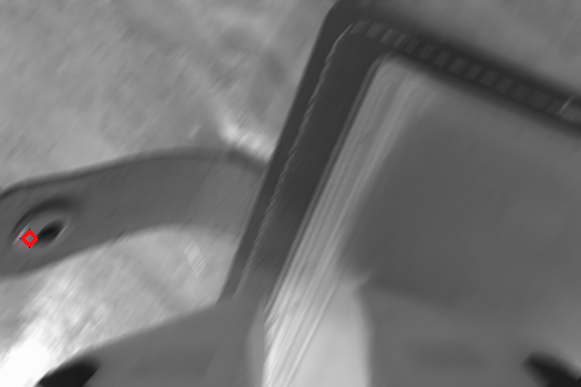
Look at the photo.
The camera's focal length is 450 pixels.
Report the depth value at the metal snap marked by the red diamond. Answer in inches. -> about 3.0 inches
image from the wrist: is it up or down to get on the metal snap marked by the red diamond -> up
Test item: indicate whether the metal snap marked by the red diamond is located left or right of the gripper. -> left
